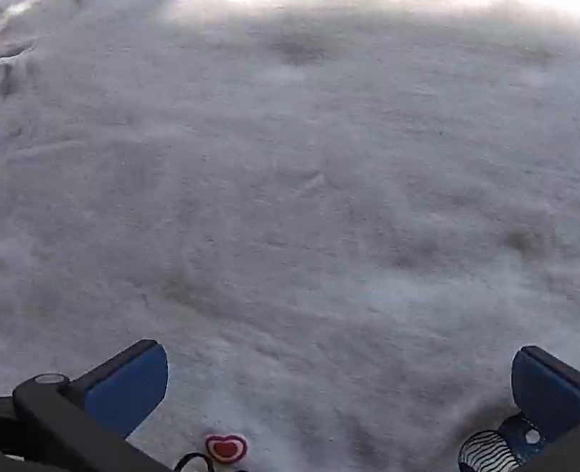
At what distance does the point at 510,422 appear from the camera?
0.152 m

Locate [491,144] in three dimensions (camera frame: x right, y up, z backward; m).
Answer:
(0.077, 0.036, -0.194)

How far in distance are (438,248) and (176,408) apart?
0.358 ft

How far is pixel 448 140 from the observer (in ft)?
0.653

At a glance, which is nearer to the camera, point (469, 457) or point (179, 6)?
point (469, 457)

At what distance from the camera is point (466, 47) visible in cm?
21.8

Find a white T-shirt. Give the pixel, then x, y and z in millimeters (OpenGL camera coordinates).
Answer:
(360, 161), at (27, 29, -204)

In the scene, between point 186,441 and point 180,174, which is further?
point 180,174

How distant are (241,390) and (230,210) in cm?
7.1

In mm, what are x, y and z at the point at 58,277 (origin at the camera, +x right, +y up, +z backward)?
(-103, -19, -220)

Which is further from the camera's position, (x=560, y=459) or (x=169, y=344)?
(x=169, y=344)

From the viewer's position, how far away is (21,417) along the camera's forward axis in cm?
8.3

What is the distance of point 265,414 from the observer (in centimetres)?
17.3

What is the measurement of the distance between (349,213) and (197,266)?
6.1 centimetres

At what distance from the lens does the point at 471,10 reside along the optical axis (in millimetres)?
227

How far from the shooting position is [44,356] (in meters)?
0.206

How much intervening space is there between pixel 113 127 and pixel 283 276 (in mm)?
122

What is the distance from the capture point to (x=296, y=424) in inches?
6.65
